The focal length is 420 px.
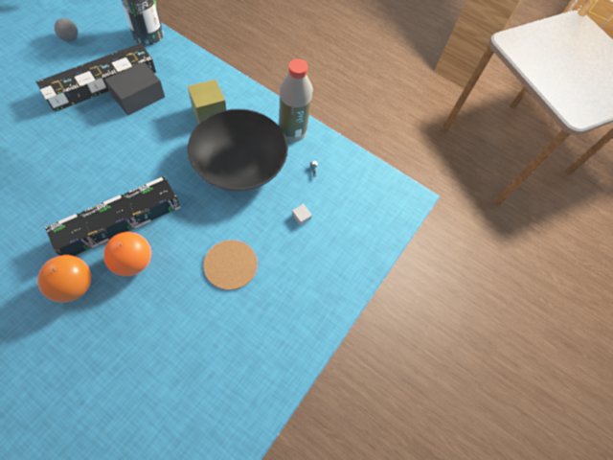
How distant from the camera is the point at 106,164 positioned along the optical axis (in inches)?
29.55

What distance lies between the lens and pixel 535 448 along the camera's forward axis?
1.26 meters

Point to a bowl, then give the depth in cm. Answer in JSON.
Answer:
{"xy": [238, 149], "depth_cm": 78.5}

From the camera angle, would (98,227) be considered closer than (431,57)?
Yes

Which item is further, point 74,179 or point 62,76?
point 62,76

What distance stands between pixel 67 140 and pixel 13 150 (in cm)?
8.9

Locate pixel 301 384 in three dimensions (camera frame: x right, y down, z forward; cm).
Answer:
(-0.8, 22.6, 61.5)

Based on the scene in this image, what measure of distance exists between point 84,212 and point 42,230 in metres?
0.09

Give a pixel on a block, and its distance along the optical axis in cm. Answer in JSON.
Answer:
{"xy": [206, 99], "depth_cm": 76.7}

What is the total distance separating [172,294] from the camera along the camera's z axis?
65.7 centimetres

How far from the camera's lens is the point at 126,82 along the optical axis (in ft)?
2.56

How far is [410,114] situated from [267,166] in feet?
4.03

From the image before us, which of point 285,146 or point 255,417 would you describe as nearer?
point 255,417

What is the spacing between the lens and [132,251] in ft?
2.04

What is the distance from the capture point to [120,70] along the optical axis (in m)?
0.80

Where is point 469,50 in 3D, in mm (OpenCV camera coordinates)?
(683, -751, 1764)

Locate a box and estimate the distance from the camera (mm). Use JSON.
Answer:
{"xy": [135, 88], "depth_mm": 775}

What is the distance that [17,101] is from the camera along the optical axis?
794 mm

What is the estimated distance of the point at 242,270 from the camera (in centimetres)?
68.1

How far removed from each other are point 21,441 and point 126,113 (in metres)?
0.55
